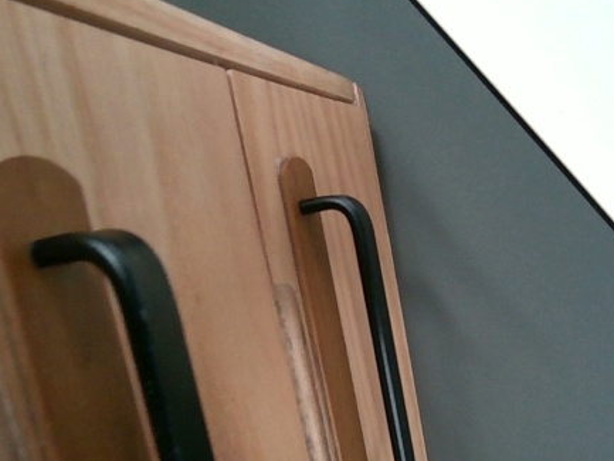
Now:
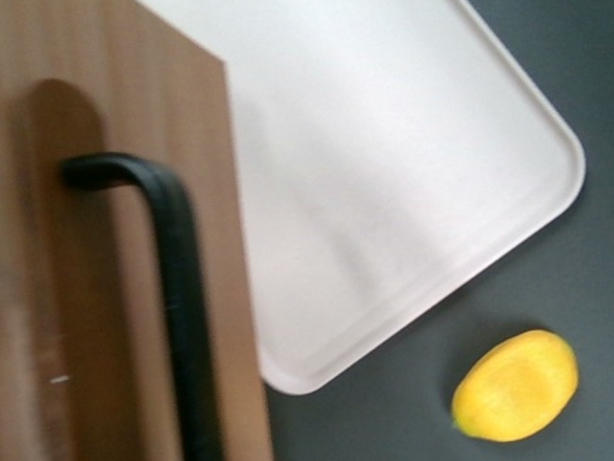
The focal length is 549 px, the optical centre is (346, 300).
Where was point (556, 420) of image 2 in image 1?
out of view
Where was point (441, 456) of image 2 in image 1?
out of view
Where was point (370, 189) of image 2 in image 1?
out of view
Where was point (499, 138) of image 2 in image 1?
out of view
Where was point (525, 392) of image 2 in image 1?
out of view
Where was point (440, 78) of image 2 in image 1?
out of view
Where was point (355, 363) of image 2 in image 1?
out of view
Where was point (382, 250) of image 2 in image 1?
out of view
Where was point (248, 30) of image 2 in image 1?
out of view
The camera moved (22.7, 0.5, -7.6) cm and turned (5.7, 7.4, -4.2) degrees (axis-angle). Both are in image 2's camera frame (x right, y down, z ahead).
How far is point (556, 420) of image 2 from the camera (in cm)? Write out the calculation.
Match in image 1: out of view, so can't triangulate
Depth by eye ≈ 36.1 cm
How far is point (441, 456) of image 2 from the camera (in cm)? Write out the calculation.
Match in image 1: out of view, so can't triangulate
Depth by eye ≈ 38.6 cm
